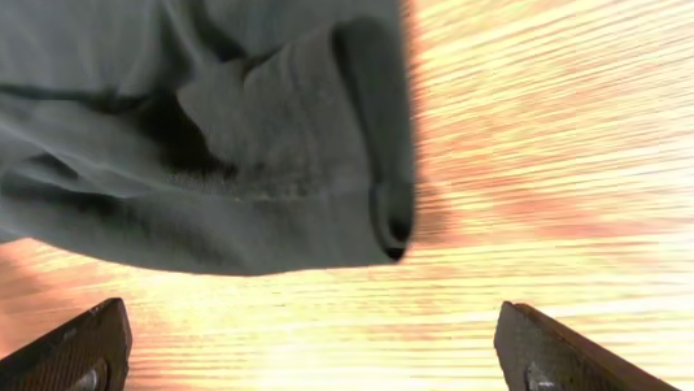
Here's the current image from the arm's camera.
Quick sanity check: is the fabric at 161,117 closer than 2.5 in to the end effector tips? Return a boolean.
False
